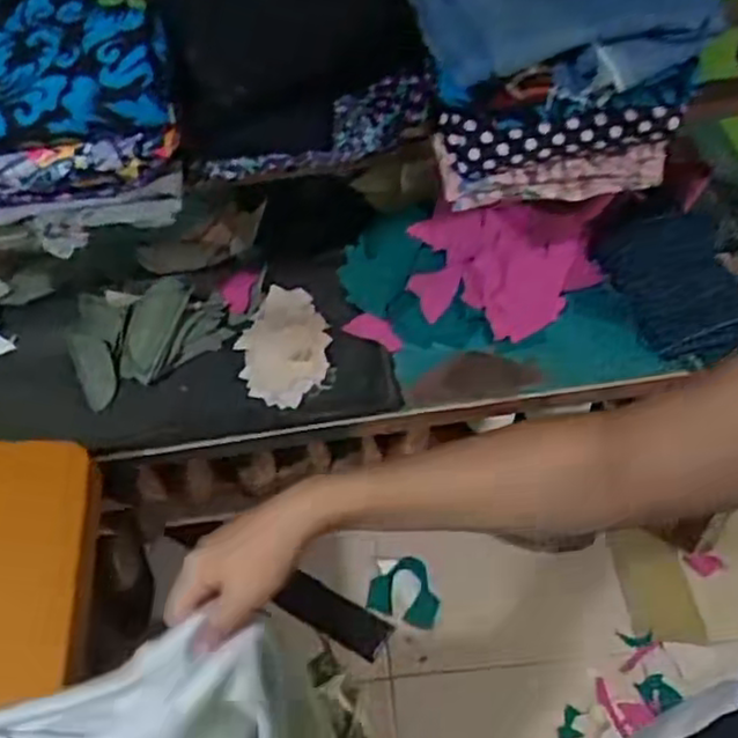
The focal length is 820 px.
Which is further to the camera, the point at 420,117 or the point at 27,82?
the point at 420,117

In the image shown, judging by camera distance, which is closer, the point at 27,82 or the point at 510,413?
the point at 27,82

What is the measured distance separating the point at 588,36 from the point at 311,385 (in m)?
0.439

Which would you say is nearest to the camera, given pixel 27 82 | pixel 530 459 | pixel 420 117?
pixel 530 459

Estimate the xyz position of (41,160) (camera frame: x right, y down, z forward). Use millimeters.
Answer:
(-261, -166, 655)

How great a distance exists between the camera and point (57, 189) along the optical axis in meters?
0.692

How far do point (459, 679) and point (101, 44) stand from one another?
1.085m

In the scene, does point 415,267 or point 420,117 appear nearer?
point 420,117

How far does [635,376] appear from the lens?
920 mm

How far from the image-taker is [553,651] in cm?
135.1

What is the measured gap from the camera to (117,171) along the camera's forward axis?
27.00 inches

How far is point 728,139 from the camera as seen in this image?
3.172 ft

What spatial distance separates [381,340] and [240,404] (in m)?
0.179

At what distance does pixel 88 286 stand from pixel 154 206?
34.1 centimetres

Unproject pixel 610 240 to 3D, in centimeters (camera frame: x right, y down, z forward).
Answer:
(28.7, -15.4, 98.3)

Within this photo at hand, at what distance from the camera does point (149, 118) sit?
0.650 metres

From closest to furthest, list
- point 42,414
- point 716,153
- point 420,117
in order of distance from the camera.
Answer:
point 420,117 → point 42,414 → point 716,153

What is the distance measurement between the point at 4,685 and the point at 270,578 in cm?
37.8

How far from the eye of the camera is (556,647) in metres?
1.355

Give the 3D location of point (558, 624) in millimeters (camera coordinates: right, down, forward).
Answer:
(315, 424, 1374)

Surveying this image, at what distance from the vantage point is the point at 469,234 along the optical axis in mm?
994

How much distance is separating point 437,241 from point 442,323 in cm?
10.5

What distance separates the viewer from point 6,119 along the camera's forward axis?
0.637m
